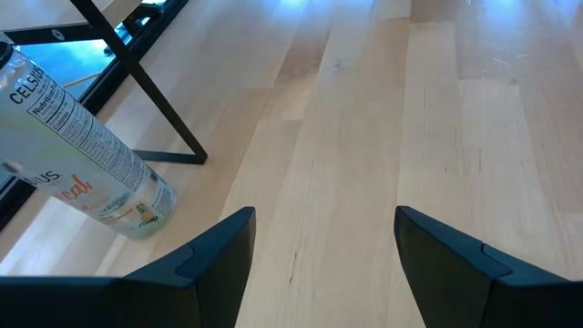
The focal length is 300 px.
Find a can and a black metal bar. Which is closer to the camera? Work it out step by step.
Can: at (64, 153), depth ≈ 17.3 cm
Black metal bar: at (158, 99), depth ≈ 22.4 cm
Compare the depths: 17.3 < 22.4
Closer: can
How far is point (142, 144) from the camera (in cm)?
32.6
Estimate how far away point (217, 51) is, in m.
0.403
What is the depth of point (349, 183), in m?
0.237
